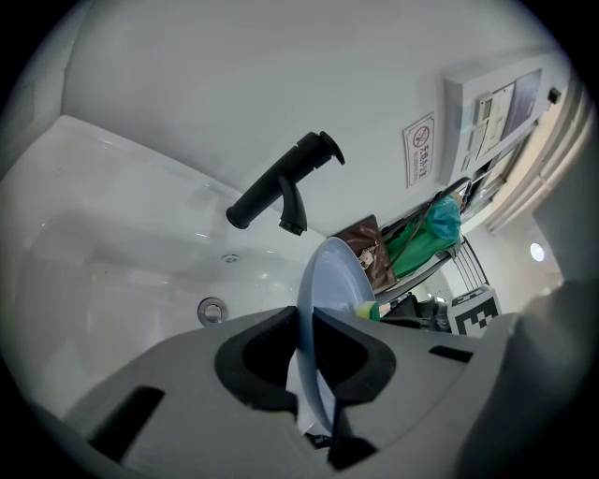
Point column 252, row 261 appears at a camera distance of 0.258m.
Point column 197, row 133 appears at a camera distance of 0.162m.
Point column 319, row 129 appears at a camera distance of 0.220m.
Point column 175, row 296 appears at a camera distance of 0.189m.
Point column 262, row 159 appears at a camera distance of 0.245m.
Point column 176, row 159 appears at a camera distance of 0.185m.
In the real scene, point column 319, row 129 and point column 252, row 261 are separated by 0.277m, point to point.
In this image, the depth of point column 362, row 255 is roughly 0.525m.
